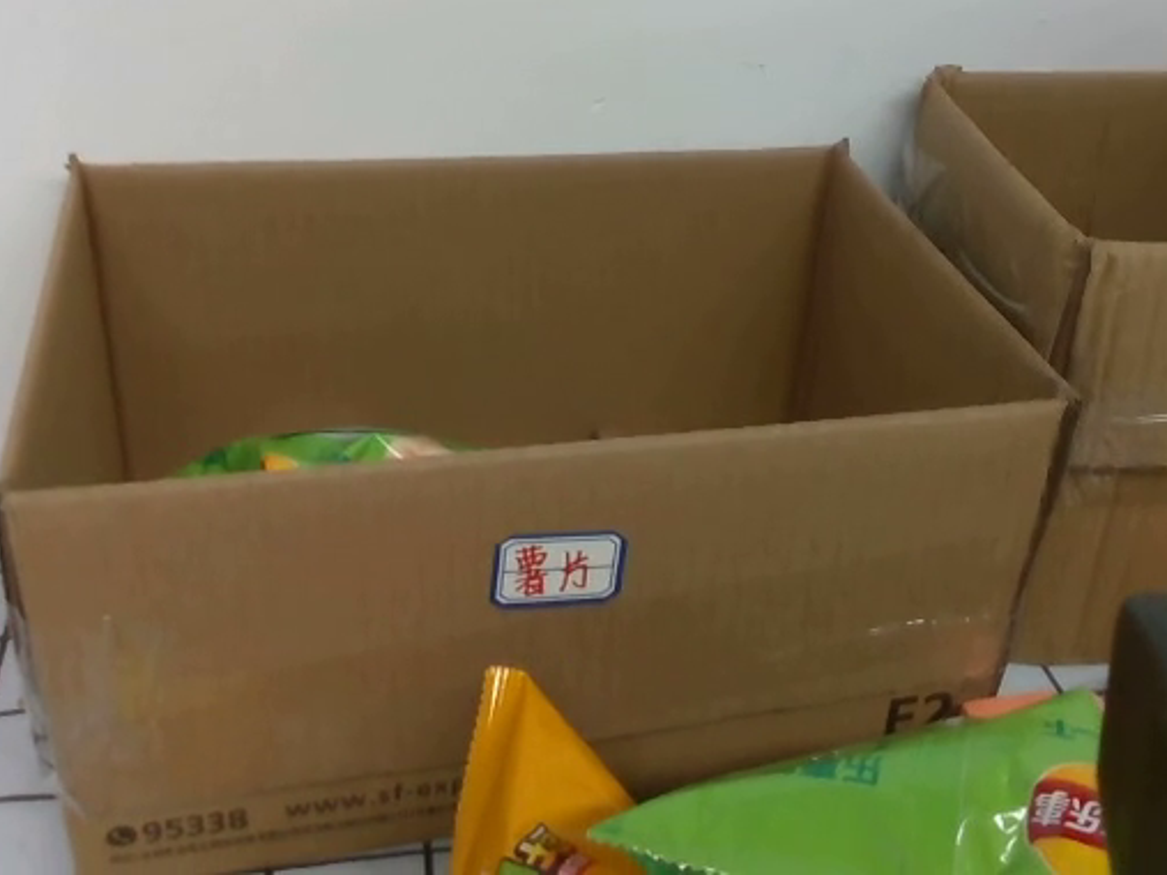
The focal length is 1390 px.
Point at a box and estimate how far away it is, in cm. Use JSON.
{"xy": [746, 505], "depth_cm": 41.2}
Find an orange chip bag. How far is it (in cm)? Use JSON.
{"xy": [537, 788], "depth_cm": 35.7}
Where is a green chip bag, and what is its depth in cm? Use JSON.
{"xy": [977, 795], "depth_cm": 32.1}
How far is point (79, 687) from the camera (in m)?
0.38
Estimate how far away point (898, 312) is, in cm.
54.7
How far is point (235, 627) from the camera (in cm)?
38.2
